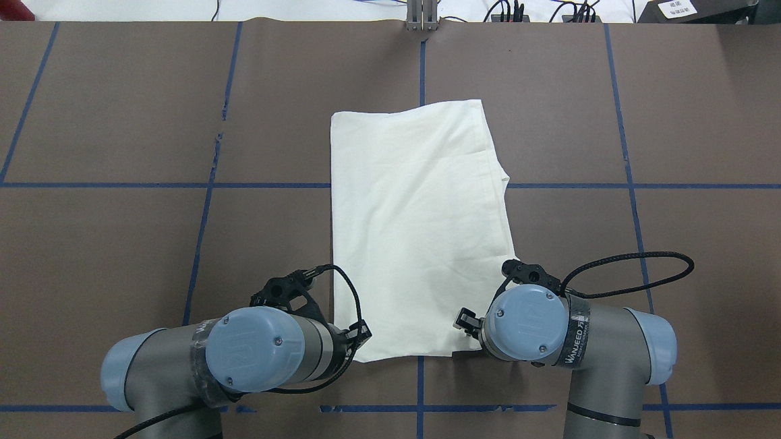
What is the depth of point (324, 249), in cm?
85.3
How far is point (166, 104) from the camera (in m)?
0.96
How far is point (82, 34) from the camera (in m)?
1.02
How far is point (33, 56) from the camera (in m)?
0.99
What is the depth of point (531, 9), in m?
1.20
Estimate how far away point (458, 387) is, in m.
0.77
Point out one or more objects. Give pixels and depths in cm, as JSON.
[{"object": "aluminium frame post", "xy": [421, 15], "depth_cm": 99.3}, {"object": "black power adapter", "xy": [651, 11], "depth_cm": 113.1}]
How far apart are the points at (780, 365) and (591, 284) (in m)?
0.33
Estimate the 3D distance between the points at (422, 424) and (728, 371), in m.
0.52
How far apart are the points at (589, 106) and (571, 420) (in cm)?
68.8
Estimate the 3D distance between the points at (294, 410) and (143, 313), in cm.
31.3
